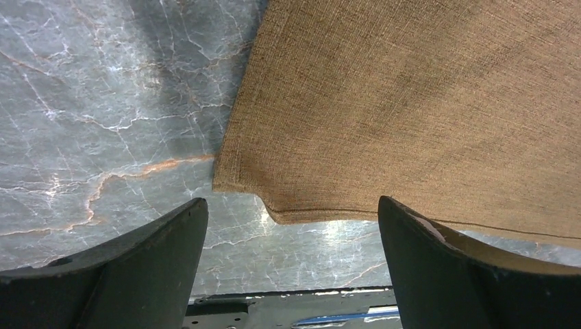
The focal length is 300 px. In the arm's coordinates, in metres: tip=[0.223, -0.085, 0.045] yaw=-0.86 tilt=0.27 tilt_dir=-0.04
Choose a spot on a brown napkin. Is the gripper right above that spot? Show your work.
Brown napkin: pixel (408, 99)
Spot straight below the gripper: (280, 157)
Gap right in the image ≈ 0.075 m
Gap up in the image ≈ 0.032 m
Image right, in the arm's axes = (cos(yaw), sin(yaw)) = (cos(-0.86), sin(-0.86)) = (0.652, -0.758)
Image up, in the arm's axes = (-sin(yaw), cos(yaw)) = (0.758, 0.652)
Move = gap right × image right + gap up × image up = 0.075 × (0.652, -0.758) + 0.032 × (0.758, 0.652) = (0.073, -0.036) m
Target = tip + move = (0.223, -0.085) + (0.073, -0.036) = (0.296, -0.121) m
Length of the move = √(0.073² + (-0.036)²) = 0.081 m
Lined up (within 0.02 m)? 0.081 ≥ 0.02, so no
